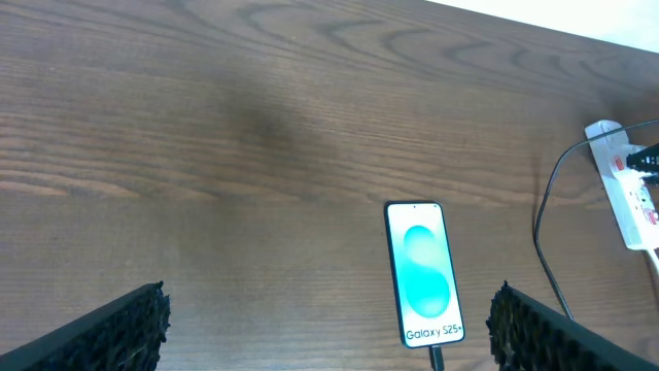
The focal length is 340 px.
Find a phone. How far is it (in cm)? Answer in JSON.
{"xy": [430, 323], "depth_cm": 36.0}
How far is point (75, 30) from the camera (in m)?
0.361
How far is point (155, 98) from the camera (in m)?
0.361
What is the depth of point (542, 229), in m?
0.458
